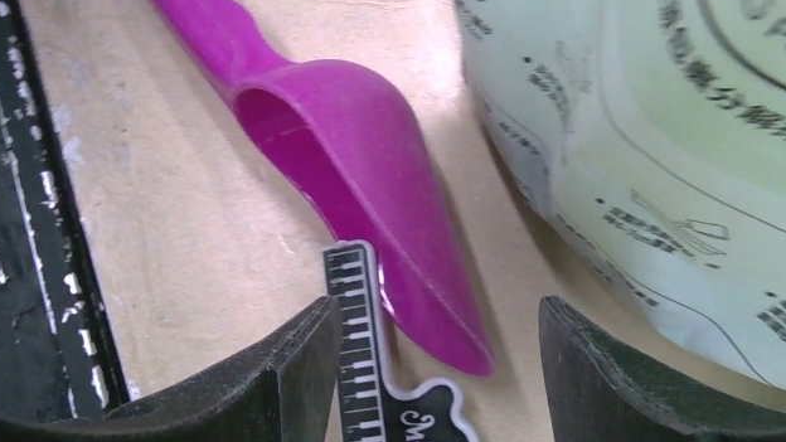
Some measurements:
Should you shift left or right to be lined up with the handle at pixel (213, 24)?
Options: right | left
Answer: left
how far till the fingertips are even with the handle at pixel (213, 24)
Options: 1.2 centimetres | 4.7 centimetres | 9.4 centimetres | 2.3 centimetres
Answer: 9.4 centimetres
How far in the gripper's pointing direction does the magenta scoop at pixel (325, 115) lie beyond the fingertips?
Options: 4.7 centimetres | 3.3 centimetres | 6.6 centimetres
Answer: 4.7 centimetres
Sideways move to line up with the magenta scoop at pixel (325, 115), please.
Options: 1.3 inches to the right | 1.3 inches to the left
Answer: 1.3 inches to the left
